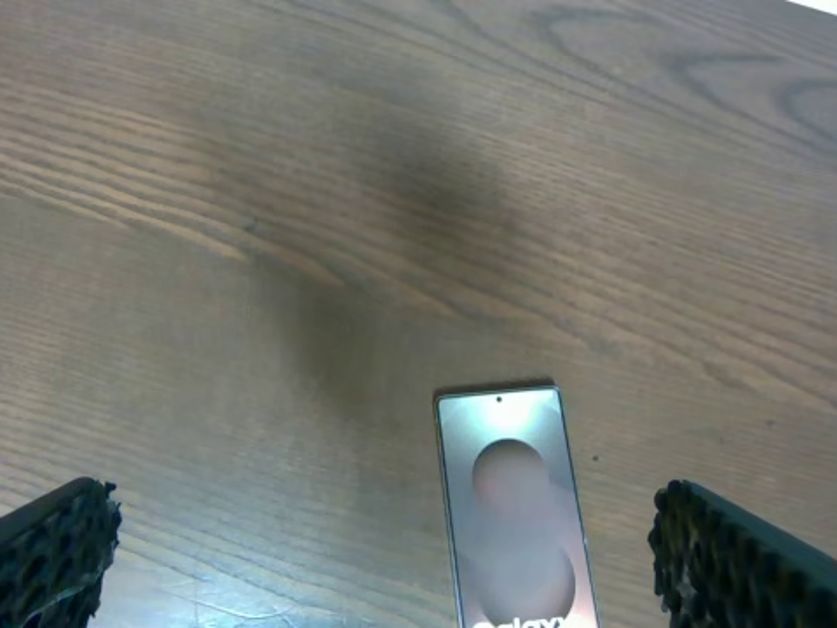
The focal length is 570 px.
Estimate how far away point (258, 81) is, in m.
0.394
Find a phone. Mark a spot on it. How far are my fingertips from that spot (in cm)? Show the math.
Where the fingertips would meet: at (383, 515), depth ≈ 9.5 cm
Phone: at (511, 498), depth ≈ 32.2 cm
Ahead = object depth - fingertip depth = 32.2 - 9.5 = 22.7 cm
Right of the fingertips ≈ 7.0 cm
Down from the fingertips ≈ 7.1 cm
Total distance = √(ahead² + right² + down²) = √(22.7² + 7.0² + 7.1²) = 24.8 cm
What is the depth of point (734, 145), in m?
0.427
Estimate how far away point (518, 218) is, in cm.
38.6
